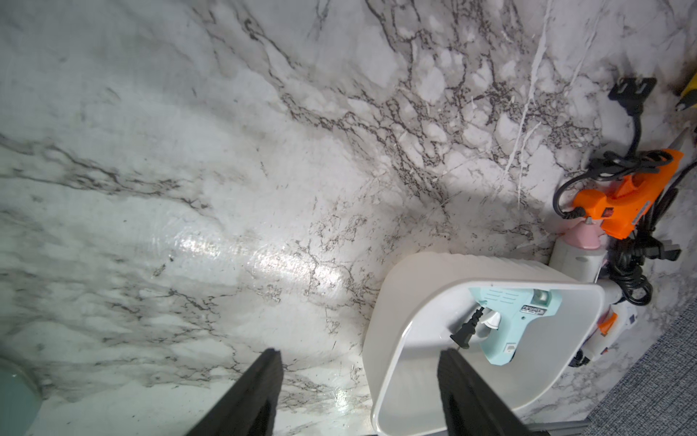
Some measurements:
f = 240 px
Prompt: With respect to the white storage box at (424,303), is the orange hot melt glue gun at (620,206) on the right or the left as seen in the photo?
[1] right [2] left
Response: 1

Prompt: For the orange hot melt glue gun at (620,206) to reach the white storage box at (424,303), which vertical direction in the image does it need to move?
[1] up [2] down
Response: 2

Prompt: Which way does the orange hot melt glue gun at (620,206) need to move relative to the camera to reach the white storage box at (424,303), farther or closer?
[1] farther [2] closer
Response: 2

